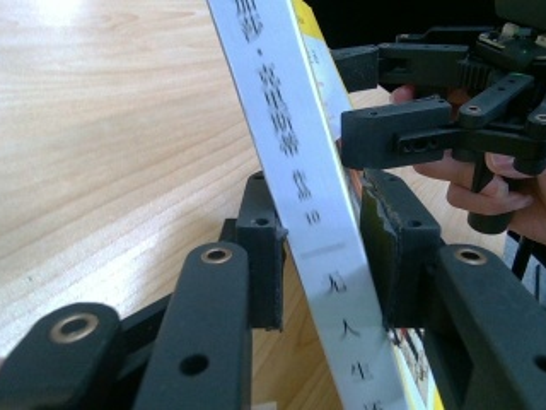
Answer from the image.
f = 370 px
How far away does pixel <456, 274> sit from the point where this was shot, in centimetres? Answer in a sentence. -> The estimated depth of pixel <456, 274> from the camera is 6.8 cm.
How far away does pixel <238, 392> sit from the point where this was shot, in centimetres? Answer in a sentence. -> The estimated depth of pixel <238, 392> from the camera is 4.8 cm.
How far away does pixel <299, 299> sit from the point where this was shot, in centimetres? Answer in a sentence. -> The estimated depth of pixel <299, 299> from the camera is 20.4 cm.
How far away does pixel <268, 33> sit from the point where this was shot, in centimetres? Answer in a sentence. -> The estimated depth of pixel <268, 33> from the camera is 8.5 cm.
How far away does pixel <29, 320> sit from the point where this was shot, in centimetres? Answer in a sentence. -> The estimated depth of pixel <29, 320> from the camera is 15.1 cm.
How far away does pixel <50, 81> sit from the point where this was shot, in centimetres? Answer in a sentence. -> The estimated depth of pixel <50, 81> from the camera is 24.3 cm.
